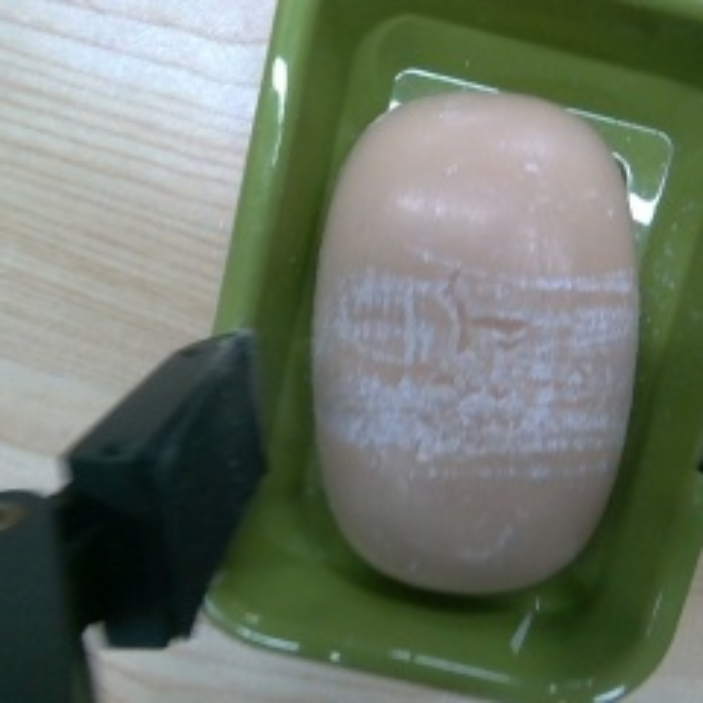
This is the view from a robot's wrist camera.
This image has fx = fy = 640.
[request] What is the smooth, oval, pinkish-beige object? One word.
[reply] Soap
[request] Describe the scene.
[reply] A pale pinkish-beige bar of soap with white scuffed marks sits in a glossy green dish. The dish rests on a light wood-grain surface. A dark gripper finger reaches in from the lower left.
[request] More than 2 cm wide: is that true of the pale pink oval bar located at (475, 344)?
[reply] Yep.
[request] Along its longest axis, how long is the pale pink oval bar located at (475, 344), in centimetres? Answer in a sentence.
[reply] I'd say 6.7 cm.
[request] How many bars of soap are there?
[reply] There is one bar of soap.
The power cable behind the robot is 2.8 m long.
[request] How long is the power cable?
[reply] 2.8 m long
